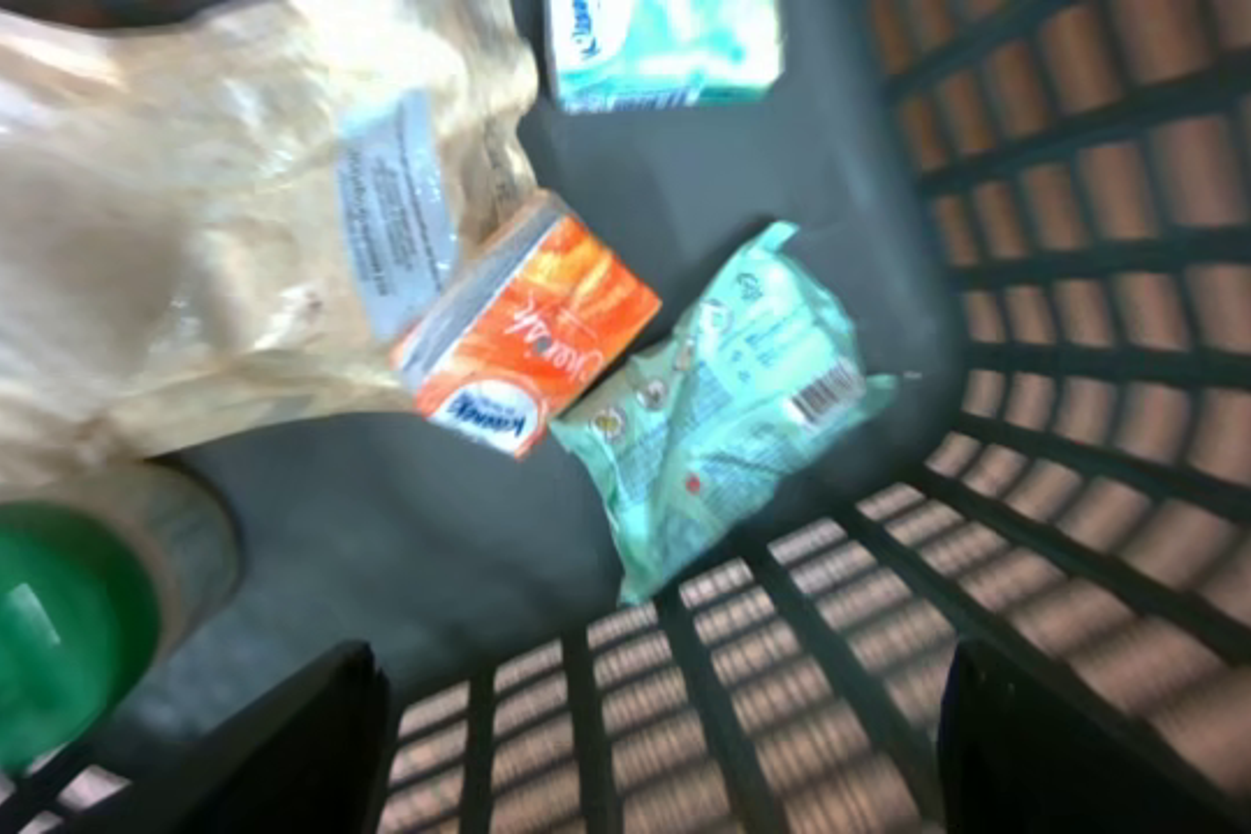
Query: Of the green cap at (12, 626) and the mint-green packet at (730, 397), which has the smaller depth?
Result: That's the green cap.
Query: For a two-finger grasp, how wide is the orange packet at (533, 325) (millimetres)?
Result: I'd say 52 mm.
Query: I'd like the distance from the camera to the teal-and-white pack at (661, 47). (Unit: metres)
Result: Looks like 0.242 m.
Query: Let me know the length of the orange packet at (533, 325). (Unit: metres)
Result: 0.076 m, roughly.
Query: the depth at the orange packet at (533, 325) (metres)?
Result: I'd estimate 0.233 m.
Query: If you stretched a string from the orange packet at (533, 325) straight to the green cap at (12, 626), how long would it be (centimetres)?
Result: Looks like 15.8 cm.
